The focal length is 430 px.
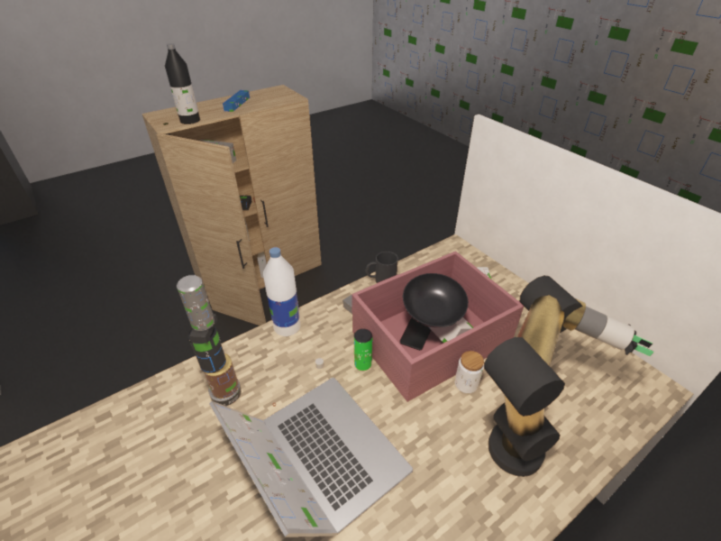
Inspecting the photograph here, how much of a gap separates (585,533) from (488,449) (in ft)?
2.999

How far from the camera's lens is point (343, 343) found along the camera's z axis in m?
1.361

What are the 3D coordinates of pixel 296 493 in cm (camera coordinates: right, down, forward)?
(-13.8, 48.3, 94.1)

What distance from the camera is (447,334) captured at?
1.301m

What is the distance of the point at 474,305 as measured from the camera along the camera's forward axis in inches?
56.58

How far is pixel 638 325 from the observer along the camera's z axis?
1.288 meters

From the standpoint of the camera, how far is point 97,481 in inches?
40.93

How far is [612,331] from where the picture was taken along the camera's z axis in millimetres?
1034

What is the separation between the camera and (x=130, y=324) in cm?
243.0

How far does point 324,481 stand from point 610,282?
999 millimetres

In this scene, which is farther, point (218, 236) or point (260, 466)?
point (218, 236)

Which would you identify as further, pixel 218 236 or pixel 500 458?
pixel 218 236

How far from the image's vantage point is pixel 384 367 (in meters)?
1.262

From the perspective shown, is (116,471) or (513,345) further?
(116,471)

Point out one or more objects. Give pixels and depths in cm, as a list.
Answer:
- bowl (435, 300): 133.9 cm
- phone (415, 334): 137.4 cm
- jar (469, 371): 116.1 cm
- can (196, 302): 95.6 cm

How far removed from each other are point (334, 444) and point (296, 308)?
42.8cm

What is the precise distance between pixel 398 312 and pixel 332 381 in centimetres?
34.7

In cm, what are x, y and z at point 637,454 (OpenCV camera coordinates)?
(93.9, 62.4, 147.1)
